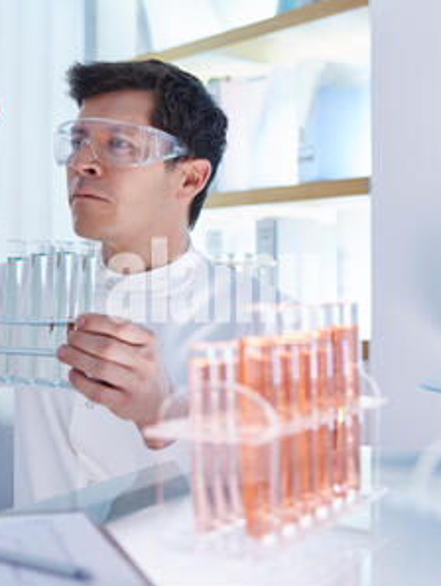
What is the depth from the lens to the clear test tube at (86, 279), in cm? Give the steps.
Opposite edges: (90, 242), (84, 313)
Actual span parallel to the image plane ≈ 9.1 cm
Span in pixels = √((90 - 84)² + (313 - 242)²) = 71 px
Focal length ≈ 850 px
Distance from the camera = focal length · actual span / span in pixels = 850 · 9.1 / 71 = 108.9 cm
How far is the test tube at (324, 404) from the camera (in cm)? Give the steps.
Opposite edges: (324, 303), (322, 504)
Actual span parallel to the image plane ≈ 16.1 cm
Span in pixels = √((324 - 322)² + (504 - 303)²) = 201 px
Distance from the camera = focal length · actual span / span in pixels = 850 · 16.1 / 201 = 68.1 cm
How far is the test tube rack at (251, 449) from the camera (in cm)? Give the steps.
Opposite edges: (151, 434), (375, 434)
Actual span parallel to the image plane ≈ 16.0 cm
Span in pixels = 375 - 151 = 224 px
Distance from the camera = focal length · actual span / span in pixels = 850 · 16.0 / 224 = 60.7 cm
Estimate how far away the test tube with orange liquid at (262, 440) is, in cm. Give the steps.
Opposite edges: (256, 305), (263, 536)
Actual span parallel to the image plane ≈ 16.4 cm
Span in pixels = √((263 - 256)² + (536 - 305)²) = 231 px
Distance from the camera = focal length · actual span / span in pixels = 850 · 16.4 / 231 = 60.3 cm
